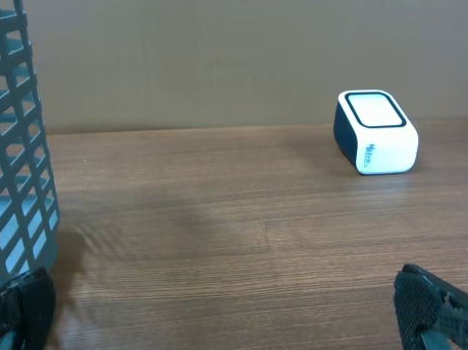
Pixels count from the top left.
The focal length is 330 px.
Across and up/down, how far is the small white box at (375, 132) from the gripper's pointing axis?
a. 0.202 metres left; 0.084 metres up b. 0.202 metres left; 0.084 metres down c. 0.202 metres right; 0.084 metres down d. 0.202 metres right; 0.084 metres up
c

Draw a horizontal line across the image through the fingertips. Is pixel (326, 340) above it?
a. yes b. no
b

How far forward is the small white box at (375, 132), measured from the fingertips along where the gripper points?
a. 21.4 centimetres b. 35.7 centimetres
b

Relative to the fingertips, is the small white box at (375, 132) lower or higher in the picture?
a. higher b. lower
a

